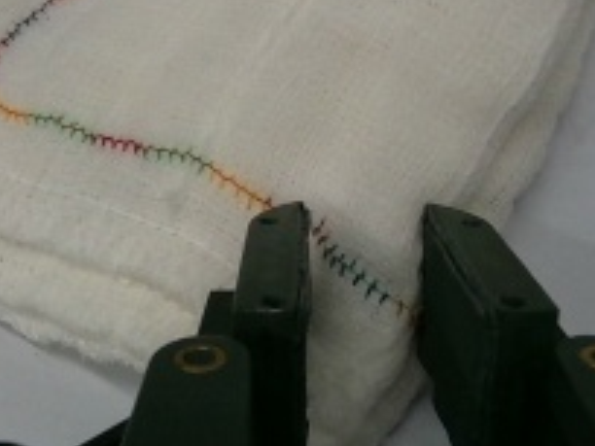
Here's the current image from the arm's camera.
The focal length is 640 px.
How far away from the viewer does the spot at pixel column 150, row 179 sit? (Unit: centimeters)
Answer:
10.6
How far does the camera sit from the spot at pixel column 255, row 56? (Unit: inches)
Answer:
4.3
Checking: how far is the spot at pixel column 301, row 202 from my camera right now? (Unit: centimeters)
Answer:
9.4
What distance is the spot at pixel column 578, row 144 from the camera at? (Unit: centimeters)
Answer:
12.4
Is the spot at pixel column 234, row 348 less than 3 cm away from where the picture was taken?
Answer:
no
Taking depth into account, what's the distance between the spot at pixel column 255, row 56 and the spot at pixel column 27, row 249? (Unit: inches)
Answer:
2.1
